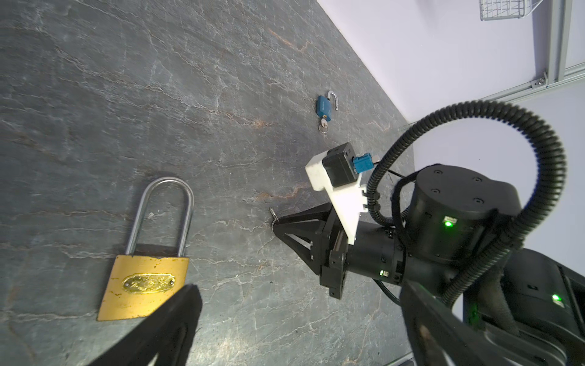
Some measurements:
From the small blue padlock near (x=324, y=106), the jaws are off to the left as seen in the photo.
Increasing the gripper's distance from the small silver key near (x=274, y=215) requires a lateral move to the right.
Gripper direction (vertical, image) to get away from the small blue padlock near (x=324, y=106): down.
